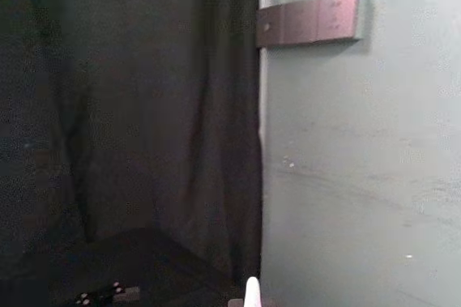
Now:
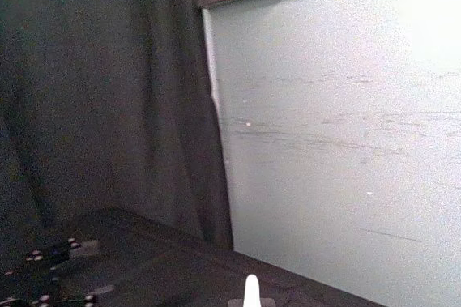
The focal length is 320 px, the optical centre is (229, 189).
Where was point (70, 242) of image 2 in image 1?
[115, 287]
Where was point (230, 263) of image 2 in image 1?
out of view
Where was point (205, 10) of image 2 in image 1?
[263, 50]
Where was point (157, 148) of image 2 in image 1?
[199, 176]
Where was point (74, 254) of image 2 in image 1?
[118, 299]
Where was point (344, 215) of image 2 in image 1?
[379, 271]
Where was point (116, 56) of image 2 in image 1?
[173, 88]
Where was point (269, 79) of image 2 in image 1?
[318, 126]
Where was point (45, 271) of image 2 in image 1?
out of view
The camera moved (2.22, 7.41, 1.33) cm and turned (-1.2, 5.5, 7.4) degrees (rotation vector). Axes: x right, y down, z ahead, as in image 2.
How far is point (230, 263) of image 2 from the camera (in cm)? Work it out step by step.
In image 1: out of view, so can't triangulate
Depth by eye: about 56.5 cm
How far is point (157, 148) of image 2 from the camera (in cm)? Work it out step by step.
In image 1: (199, 176)
Lens distortion: small
With the camera's turn undone = (199, 176) rotated by (1.2, -5.5, -7.4) degrees = (166, 175)
Disparity in y = 175 - 148 = 27 px
Pixels from centre = 175 - 189 = -14 px
Depth = (focal length * move down - pixels from centre * move ahead) / disparity = (320 * 7.41 - (-14) * 1.33) / 27 = (2371.2 - (-18.62)) / 27 = 2389.82 / 27 = 88.5 cm
